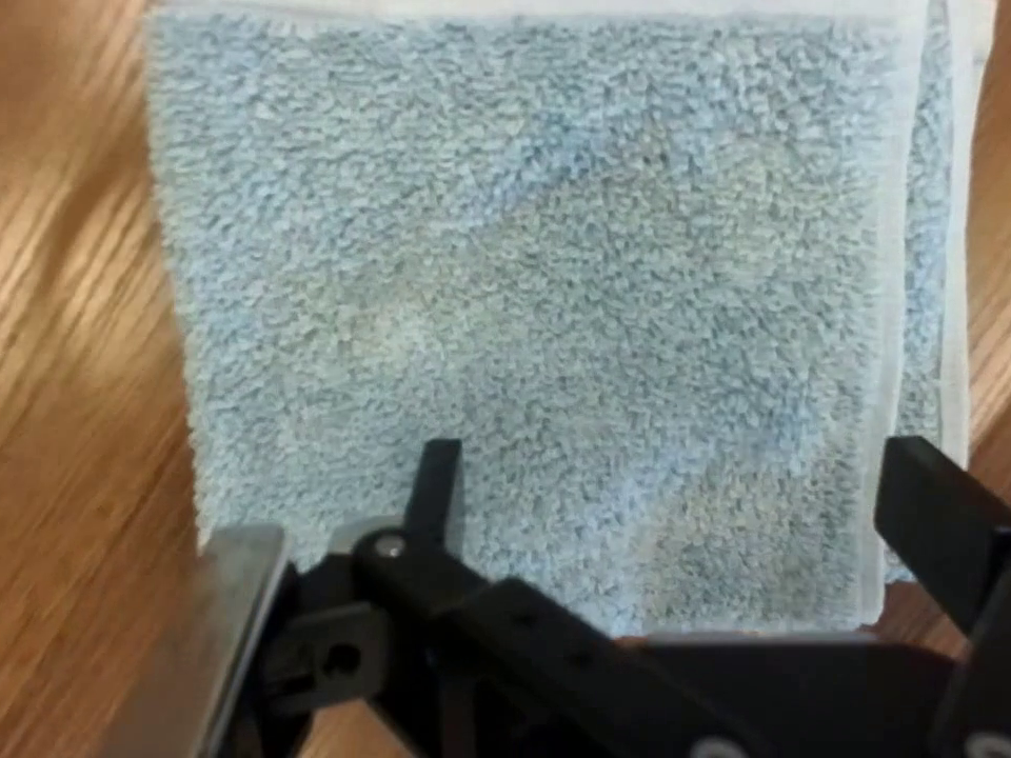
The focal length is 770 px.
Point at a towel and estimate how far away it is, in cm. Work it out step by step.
Position in the image: (547, 295)
Opposite edges: (177, 316), (903, 316)
Apparent span = 903 - 177 = 726 px
Actual span ≈ 16.7 cm
Distance = focal length × actual span / apparent span = 770 × 16.7 / 726 = 17.7 cm
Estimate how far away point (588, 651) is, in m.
0.084
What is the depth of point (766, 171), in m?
0.175
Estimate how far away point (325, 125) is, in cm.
15.7
